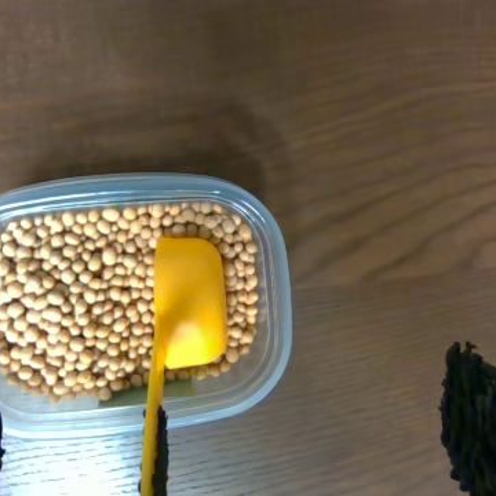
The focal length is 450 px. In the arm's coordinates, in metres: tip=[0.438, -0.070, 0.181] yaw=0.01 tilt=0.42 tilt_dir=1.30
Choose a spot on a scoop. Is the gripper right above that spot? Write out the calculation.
Scoop: at (188, 266)
Spot straight below the gripper: (173, 314)
Error right in the picture ~ 0.006 m
Error up in the picture ~ 0.022 m
Picture right, in the arm's axes = (cos(yaw), sin(yaw)) = (cos(0.01), sin(0.01)) = (1.000, 0.010)
Picture up, in the arm's axes = (-sin(yaw), cos(yaw)) = (-0.010, 1.000)
Move = error right * picture right + error up * picture up = 0.006 * (1.000, 0.010) + 0.022 * (-0.010, 1.000) = (0.006, 0.022) m
New position = tip + move = (0.438, -0.070) + (0.006, 0.022) = (0.444, -0.048) m
Distance to move = sqrt(0.006**2 + 0.022**2) = 0.023 m
Lined up (within 0.02 m)? 0.023 >= 0.02, so no
